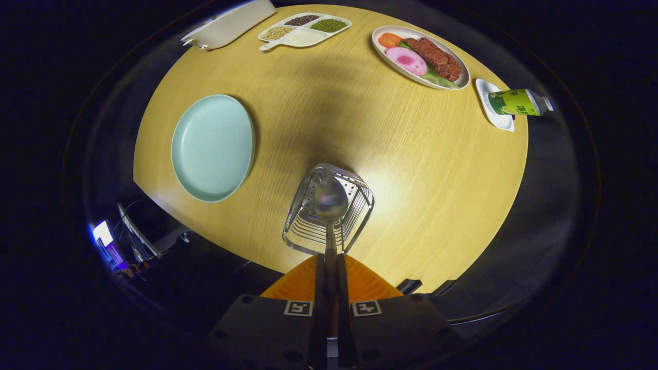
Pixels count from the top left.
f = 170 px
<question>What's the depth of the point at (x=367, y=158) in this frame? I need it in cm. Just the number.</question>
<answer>24.3</answer>
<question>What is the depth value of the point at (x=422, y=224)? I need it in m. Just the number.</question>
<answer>0.272</answer>
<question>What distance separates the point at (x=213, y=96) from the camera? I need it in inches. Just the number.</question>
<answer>7.3</answer>
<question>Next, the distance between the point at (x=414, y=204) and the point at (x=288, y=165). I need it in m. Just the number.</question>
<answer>0.219</answer>
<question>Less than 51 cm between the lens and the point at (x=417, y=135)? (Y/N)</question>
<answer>Y</answer>
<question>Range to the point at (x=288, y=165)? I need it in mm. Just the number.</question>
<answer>252</answer>
